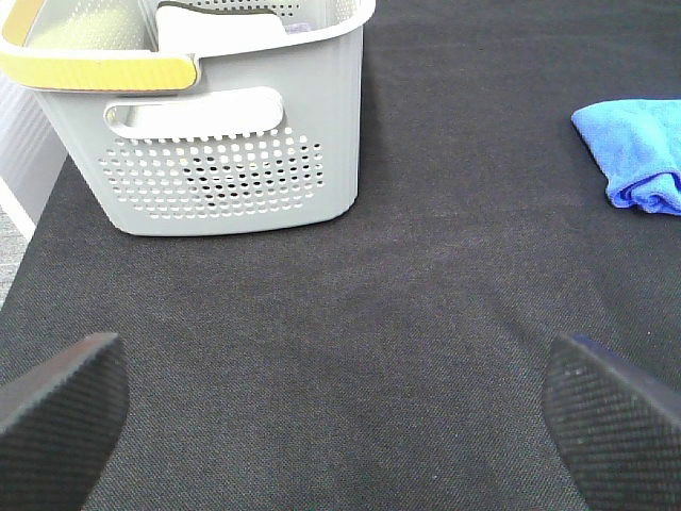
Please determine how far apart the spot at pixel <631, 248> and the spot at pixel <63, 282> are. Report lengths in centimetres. ~48.1 centimetres
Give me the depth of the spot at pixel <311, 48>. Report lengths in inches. ~13.0 inches
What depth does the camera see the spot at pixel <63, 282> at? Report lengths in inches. ~17.8 inches
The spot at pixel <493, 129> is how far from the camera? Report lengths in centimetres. ~55.2 centimetres
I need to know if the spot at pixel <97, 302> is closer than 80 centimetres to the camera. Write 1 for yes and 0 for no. 1
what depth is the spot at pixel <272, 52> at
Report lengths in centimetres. ~32.8 centimetres
